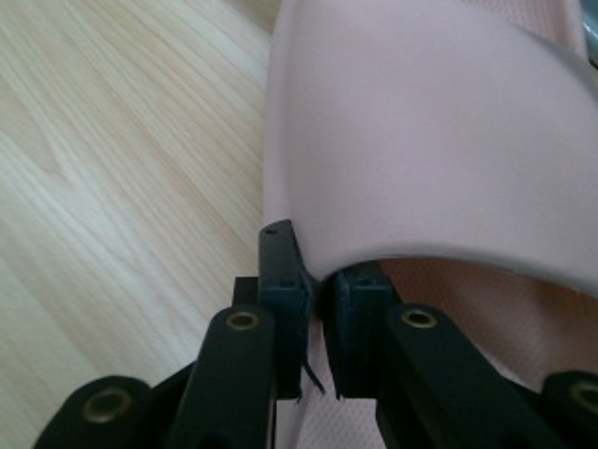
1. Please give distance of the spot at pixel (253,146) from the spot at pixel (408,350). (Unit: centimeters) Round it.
The distance is about 12 cm.
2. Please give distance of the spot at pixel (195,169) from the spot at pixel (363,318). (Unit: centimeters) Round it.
The distance is about 11 cm.
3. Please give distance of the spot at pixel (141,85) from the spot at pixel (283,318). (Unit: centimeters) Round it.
The distance is about 13 cm.
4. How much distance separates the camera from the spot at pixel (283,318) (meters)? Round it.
That's 0.08 m.
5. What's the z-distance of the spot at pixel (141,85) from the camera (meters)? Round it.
0.16 m or so.
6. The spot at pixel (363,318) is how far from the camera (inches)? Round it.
Roughly 3 in from the viewpoint.
